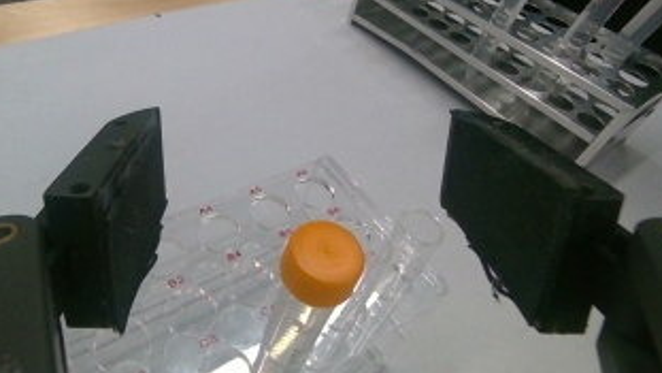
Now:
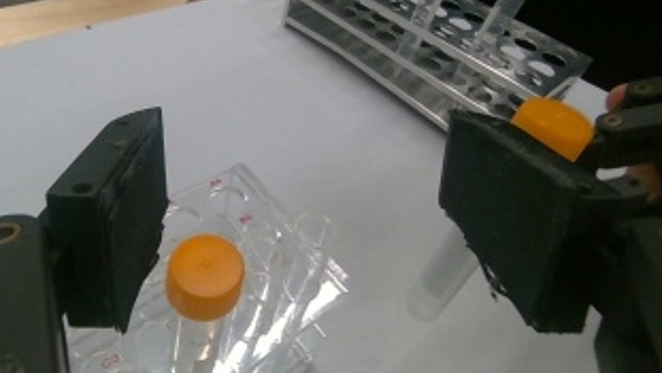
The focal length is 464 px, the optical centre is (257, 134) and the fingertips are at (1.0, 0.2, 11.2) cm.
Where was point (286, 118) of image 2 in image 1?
[353, 115]
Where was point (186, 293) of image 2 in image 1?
[308, 276]
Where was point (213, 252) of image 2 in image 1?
[333, 238]
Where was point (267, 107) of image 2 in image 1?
[334, 104]
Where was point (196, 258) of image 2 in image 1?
[317, 243]
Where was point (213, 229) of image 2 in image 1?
[311, 217]
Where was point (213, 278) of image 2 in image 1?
[336, 263]
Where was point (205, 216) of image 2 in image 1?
[292, 205]
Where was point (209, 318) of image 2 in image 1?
[327, 305]
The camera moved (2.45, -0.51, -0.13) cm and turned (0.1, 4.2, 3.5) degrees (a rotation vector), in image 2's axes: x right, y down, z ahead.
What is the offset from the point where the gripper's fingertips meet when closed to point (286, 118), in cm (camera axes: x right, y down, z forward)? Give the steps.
Match in image 1: (353, 115)
Lens distortion: small
Without the rotation = (353, 115) rotated by (-0.1, -4.2, -3.5) degrees = (317, 111)
Shift in x = 317 − 286 = 31 px
Pixels from centre = 317 − 257 = 60 px
Depth = (focal length × move right − pixels from centre × move ahead) ÷ shift = (464 × 2.45 − 60 × (-0.13)) ÷ 31 = (1136.8 − (-7.8)) ÷ 31 = 1144.6 ÷ 31 = 36.9 cm
Right of the camera = (x − centre x) × depth ÷ focal length = (286 − 257) × 36.9 ÷ 464 = 2.3 cm
Down from the camera = (y − centre y) × depth ÷ focal length = (118 − 134) × 36.9 ÷ 464 = -1.3 cm
From the fingertips = (right, down, depth) − fingertips = (2.3, -1.3, 36.9) − (1.0, 0.2, 11.2) = (1.3, -1.5, 25.7) cm
Would the fingertips close on that exact spot? no
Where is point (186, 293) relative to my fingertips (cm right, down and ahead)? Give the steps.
Match in image 1: (308, 276)
Lens distortion: small
Without the rotation = (308, 276) rotated by (-0.1, -4.2, -3.5) degrees = (282, 274)
Shift in x = 282 − 186 = 96 px
Pixels from centre = 282 − 257 = 25 px
Depth = (focal length × move right − pixels from centre × move ahead) ÷ shift = (464 × 2.45 − 25 × (-0.13)) ÷ 96 = (1136.8 − (-3.25)) ÷ 96 = 1140.05 ÷ 96 = 11.9 cm
Right of the camera = (x − centre x) × depth ÷ focal length = (186 − 257) × 11.9 ÷ 464 = -1.8 cm
Down from the camera = (y − centre y) × depth ÷ focal length = (293 − 134) × 11.9 ÷ 464 = 4.1 cm
From the fingertips = (right, down, depth) − fingertips = (-1.8, 4.1, 11.9) − (1.0, 0.2, 11.2) = (-2.8, 3.9, 0.7) cm
Would the fingertips close on that exact spot? no
